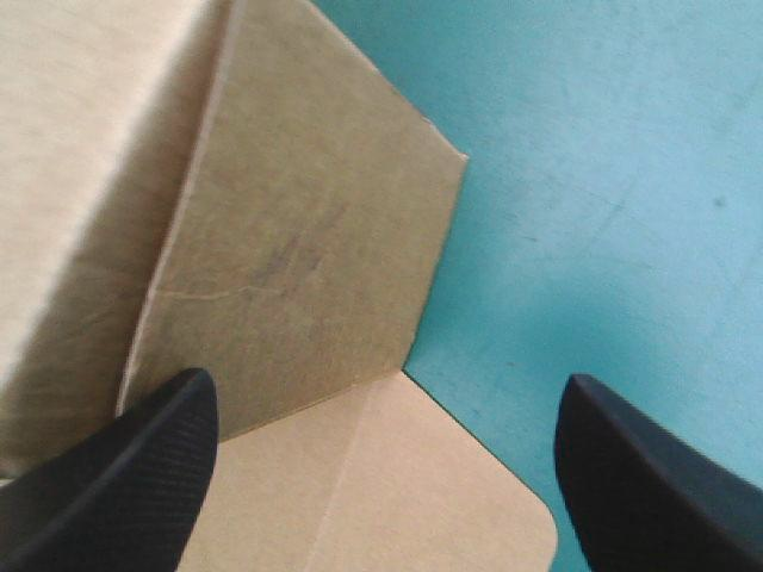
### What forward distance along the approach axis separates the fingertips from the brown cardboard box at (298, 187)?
3 cm.

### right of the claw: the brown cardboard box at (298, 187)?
No.

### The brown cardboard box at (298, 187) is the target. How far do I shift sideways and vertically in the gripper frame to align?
2 cm left; 4 cm up.

